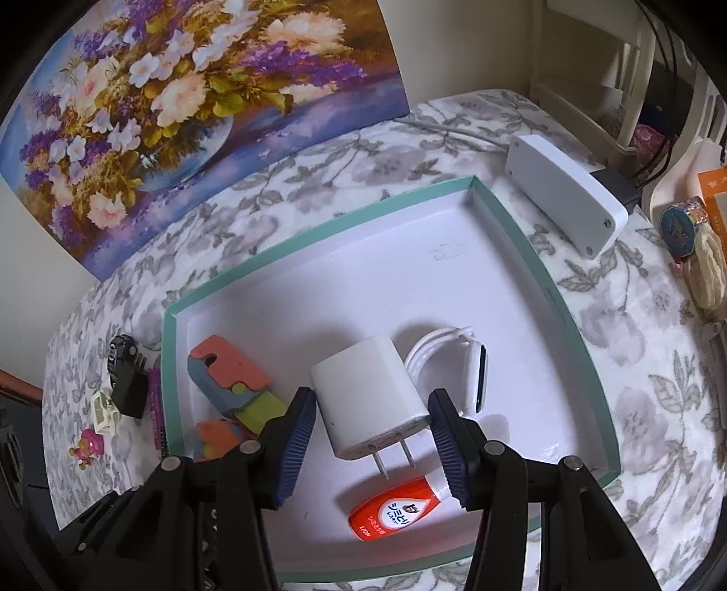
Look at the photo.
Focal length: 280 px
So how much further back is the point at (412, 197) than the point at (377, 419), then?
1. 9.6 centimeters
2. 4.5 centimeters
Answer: 1
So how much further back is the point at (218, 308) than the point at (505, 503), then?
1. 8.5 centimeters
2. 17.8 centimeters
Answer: 2
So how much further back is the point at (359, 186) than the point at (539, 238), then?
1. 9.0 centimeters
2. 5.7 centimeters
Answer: 2
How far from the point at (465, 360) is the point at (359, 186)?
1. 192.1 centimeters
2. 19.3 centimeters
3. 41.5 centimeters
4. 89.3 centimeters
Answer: 2
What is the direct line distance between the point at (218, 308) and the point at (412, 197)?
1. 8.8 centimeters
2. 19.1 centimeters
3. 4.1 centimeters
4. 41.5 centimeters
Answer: 2
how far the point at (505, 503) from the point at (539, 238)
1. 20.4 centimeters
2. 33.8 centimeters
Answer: 1
